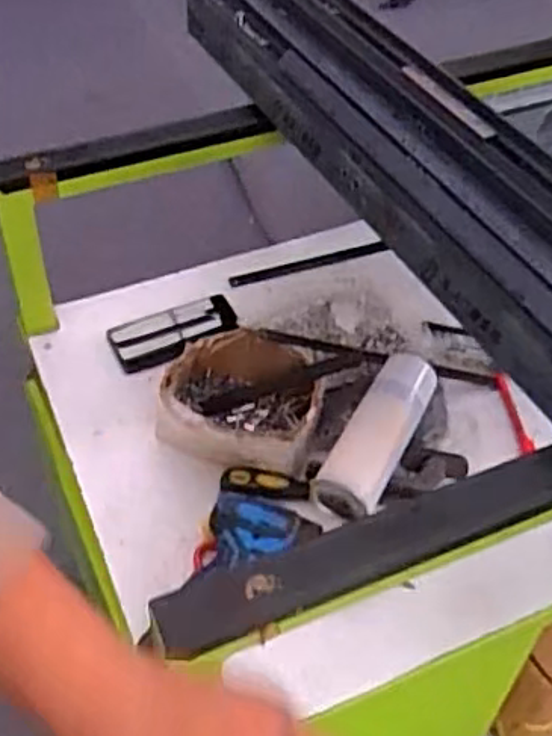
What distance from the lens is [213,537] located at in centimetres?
90.0

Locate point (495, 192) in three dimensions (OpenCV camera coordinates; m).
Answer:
(0.223, -0.181, 0.872)

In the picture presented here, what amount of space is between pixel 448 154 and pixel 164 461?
18.29 inches

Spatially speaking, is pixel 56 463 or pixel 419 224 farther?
pixel 56 463

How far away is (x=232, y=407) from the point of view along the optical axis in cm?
102.4

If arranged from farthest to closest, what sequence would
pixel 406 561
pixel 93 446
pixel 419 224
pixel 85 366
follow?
pixel 85 366
pixel 93 446
pixel 419 224
pixel 406 561

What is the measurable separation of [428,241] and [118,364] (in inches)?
17.72

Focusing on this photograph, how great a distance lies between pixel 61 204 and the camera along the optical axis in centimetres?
227.9

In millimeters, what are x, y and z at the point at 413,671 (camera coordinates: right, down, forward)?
(127, 280, 838)

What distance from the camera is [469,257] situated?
782 millimetres

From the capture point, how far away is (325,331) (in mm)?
1065

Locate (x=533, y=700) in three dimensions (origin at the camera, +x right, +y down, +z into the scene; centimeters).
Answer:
(30.9, 39.7, 109.5)

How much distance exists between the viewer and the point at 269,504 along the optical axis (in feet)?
2.968

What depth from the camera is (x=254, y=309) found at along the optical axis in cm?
113.8

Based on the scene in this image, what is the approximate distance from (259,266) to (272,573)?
66.3 centimetres

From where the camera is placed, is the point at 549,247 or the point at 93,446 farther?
the point at 93,446

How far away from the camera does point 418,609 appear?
0.887m

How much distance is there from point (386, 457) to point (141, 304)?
39.9 centimetres

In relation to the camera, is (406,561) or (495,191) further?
(495,191)

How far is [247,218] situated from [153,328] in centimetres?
119.3

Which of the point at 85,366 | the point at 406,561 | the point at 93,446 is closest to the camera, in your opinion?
the point at 406,561

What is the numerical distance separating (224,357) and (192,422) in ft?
0.380

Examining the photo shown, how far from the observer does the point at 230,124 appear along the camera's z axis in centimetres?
100.9
